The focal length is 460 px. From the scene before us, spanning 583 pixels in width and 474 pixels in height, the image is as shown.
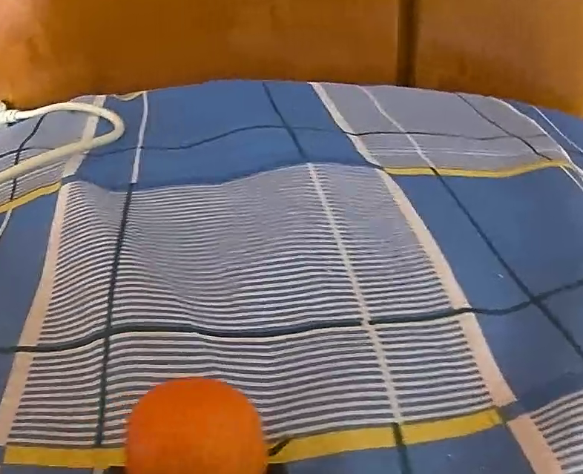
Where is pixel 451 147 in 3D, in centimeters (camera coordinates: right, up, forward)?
(10.6, 6.3, 28.8)

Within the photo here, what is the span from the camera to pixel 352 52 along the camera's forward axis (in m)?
0.39

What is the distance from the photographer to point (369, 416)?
0.13 meters

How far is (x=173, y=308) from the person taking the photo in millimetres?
165

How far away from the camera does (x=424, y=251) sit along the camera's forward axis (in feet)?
0.65

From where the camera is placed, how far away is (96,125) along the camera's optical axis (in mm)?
297

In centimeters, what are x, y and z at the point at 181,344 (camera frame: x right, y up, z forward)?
(-3.8, -3.7, 15.1)

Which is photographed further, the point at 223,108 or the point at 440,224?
the point at 223,108

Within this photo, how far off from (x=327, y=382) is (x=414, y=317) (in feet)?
0.15

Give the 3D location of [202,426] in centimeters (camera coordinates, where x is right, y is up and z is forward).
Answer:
(-1.9, -4.2, 9.3)

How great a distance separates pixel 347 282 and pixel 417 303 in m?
0.03

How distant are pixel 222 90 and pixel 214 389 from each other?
0.28 m

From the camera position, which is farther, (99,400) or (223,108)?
(223,108)

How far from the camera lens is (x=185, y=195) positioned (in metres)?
0.23

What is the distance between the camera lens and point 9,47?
321mm

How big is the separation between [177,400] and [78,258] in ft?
0.39

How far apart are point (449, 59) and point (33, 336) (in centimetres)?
41.5

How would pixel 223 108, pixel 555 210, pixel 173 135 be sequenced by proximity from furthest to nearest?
pixel 223 108
pixel 173 135
pixel 555 210

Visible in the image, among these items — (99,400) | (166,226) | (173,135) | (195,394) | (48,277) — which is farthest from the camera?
(173,135)

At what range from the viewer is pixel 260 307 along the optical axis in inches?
6.57

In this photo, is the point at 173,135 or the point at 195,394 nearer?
the point at 195,394

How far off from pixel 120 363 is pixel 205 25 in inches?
12.14

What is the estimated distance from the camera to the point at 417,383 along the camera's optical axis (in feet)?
0.47
